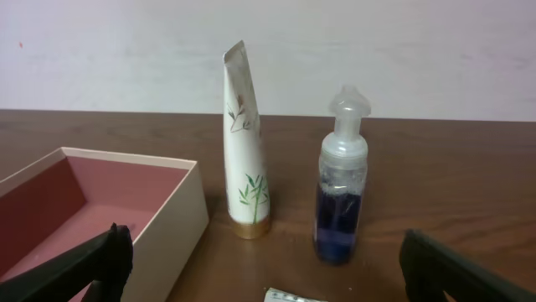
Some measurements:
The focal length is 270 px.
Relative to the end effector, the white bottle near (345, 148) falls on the right.
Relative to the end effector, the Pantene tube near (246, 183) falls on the left.
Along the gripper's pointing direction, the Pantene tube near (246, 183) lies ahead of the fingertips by 16.3 cm.
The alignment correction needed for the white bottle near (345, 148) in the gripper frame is 6.7 cm to the right and 2.4 cm down.
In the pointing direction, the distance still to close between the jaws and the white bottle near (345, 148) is 14.0 cm.
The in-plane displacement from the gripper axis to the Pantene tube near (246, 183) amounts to 2.0 cm to the left and 7.3 cm down.
